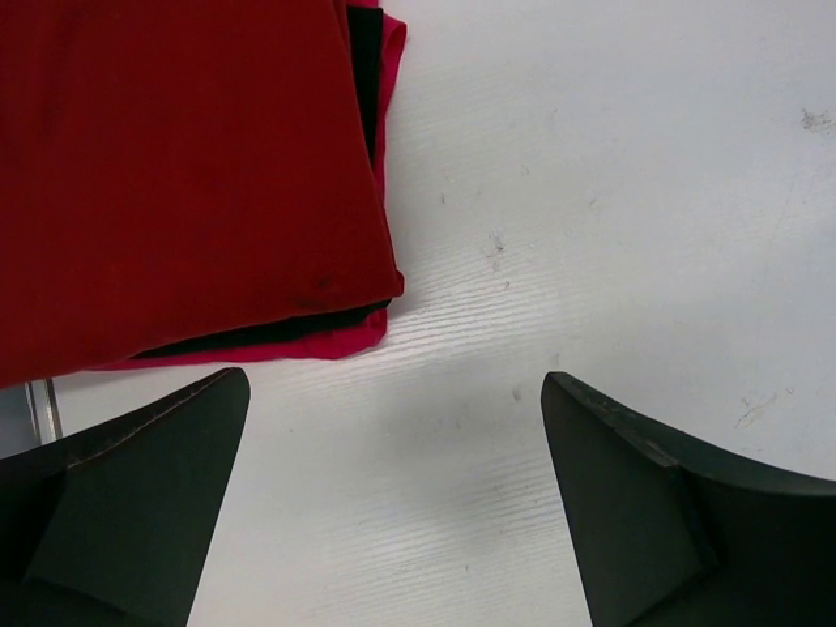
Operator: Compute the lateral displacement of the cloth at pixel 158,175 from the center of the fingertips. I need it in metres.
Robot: 0.113 meters to the left
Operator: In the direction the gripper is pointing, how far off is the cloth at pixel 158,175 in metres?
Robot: About 0.118 meters
